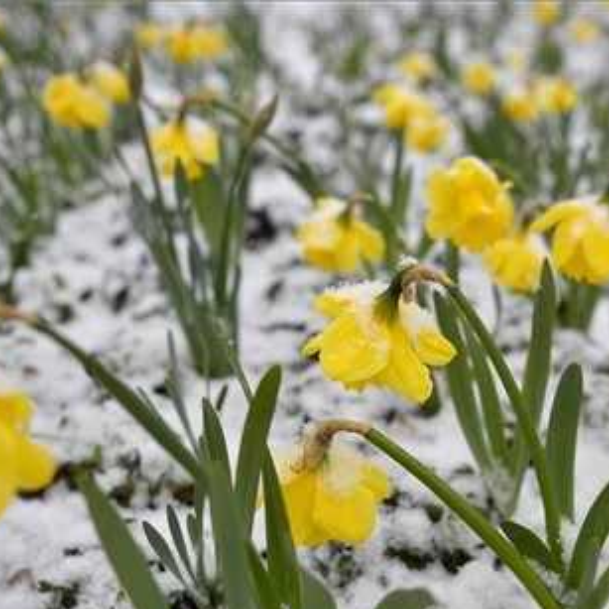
Operator: Across, is the green stem at 522,419 bigger than 0.73 inches?
Options: No | Yes
Robot: No
Operator: Estimate the distance that separates the green leaf at 143,594 and the green stem at 522,419.
Options: 7 inches | 4 inches | 5 inches | 10 inches
Robot: 7 inches
Operator: Checking: how far is the green leaf at 143,594 from my camera right now?
Options: 23 inches | 15 inches
Robot: 15 inches
